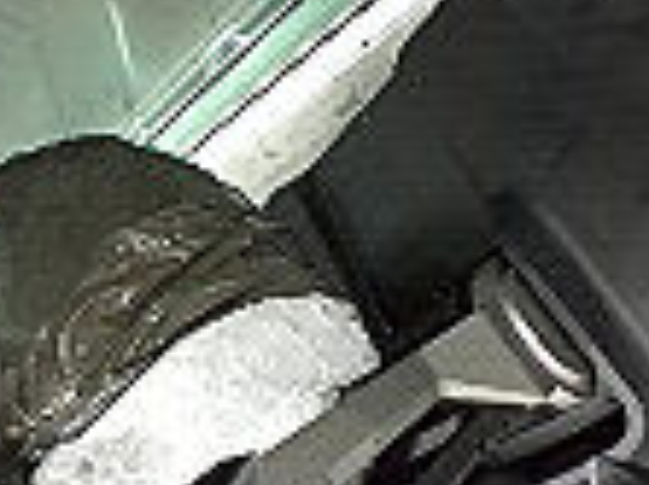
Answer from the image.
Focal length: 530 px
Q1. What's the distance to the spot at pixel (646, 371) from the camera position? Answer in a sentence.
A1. From the look of it, the spot at pixel (646, 371) is 389 millimeters from the camera.

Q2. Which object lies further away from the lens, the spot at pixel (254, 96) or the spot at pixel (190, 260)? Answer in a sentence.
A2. Comparing the spot at pixel (254, 96) with the spot at pixel (190, 260), the object at greater depth is the spot at pixel (254, 96).

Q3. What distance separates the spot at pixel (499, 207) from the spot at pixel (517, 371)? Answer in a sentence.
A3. The estimated distance from the spot at pixel (517, 371) to the spot at pixel (499, 207) is 155 millimeters.

